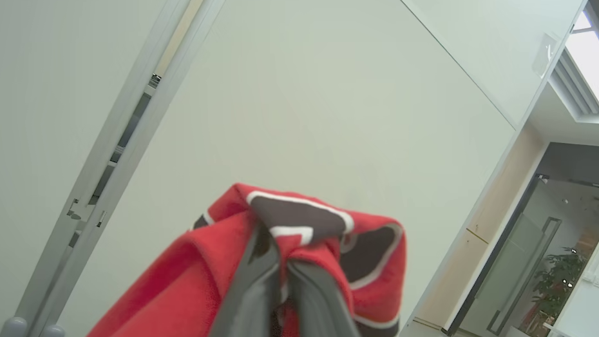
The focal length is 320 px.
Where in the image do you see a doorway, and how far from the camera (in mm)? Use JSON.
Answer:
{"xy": [569, 216], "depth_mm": 3792}

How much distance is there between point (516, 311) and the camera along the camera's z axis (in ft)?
12.25

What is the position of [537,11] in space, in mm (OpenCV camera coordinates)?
(735, -486, 1052)

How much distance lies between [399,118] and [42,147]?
0.80 metres

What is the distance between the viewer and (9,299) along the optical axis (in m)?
0.53

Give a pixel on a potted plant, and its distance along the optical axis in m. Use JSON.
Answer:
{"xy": [555, 301], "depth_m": 3.512}

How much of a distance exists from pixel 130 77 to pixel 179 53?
103 mm

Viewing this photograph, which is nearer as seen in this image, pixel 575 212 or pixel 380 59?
pixel 380 59

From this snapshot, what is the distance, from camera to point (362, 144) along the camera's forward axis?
0.83m

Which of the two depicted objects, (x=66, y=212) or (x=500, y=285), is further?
(x=500, y=285)

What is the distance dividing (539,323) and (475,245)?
48.05 inches

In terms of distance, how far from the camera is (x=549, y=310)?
3.51m

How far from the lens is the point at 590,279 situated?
263.8cm

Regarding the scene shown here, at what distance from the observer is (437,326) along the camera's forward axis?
10.928ft

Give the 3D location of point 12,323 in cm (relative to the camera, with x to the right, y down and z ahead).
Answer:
(-54.8, 29.6, 52.3)

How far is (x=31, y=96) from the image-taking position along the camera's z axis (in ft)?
1.65

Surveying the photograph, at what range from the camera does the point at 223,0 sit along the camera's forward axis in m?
0.62

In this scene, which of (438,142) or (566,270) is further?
(566,270)

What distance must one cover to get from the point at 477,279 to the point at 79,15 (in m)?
4.01
